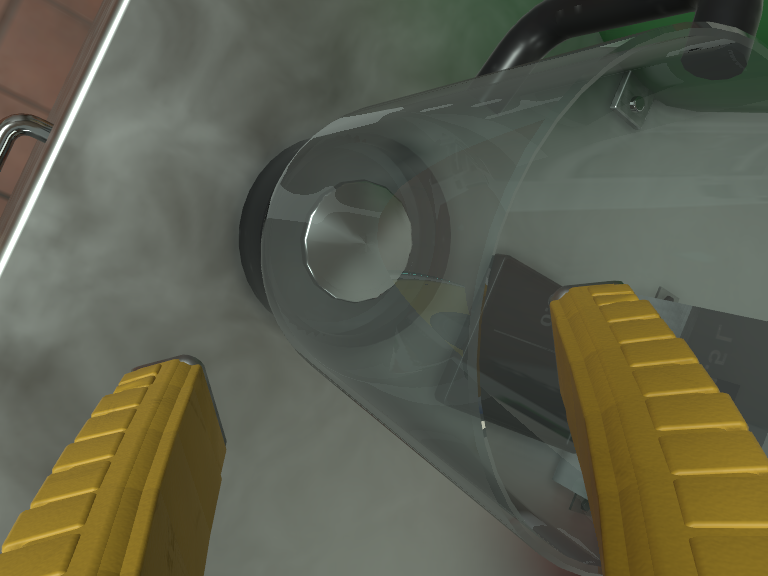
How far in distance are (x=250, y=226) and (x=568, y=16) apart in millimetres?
159

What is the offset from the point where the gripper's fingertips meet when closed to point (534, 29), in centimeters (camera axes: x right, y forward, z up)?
(6.0, 9.6, 12.5)

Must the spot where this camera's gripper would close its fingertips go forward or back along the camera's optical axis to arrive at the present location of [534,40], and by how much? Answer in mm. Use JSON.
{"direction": "forward", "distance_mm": 98}

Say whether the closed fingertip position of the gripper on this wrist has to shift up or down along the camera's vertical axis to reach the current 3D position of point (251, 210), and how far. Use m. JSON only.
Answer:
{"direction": "up", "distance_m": 0.058}

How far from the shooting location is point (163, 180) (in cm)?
29.4

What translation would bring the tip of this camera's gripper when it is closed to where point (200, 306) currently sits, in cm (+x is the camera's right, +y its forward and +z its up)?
(-8.6, 14.5, 1.4)

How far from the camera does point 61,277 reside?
11.03 inches

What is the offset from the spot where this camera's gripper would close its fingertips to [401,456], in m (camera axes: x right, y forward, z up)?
(0.011, 0.219, -0.076)

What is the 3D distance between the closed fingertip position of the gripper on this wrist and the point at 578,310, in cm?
5.1

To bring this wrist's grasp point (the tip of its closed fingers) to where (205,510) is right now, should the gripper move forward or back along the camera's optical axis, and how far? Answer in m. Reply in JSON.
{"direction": "back", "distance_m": 0.029}

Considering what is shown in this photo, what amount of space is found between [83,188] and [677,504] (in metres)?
0.265

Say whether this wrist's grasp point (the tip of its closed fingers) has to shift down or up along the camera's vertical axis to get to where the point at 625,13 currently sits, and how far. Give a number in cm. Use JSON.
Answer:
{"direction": "up", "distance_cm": 11.7}

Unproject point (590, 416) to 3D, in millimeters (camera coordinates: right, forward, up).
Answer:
(33, 107, -21)

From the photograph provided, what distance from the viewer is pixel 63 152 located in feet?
0.895

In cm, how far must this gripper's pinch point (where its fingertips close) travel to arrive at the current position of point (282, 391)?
18.4

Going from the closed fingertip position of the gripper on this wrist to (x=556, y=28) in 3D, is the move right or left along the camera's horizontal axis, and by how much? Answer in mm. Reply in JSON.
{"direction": "right", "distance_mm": 67}

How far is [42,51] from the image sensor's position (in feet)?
3.392

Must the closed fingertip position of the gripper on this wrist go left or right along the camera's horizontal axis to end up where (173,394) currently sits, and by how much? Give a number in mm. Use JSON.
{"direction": "left", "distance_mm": 46}

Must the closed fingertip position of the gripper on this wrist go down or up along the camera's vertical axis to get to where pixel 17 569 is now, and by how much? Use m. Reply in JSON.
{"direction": "down", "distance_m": 0.017}
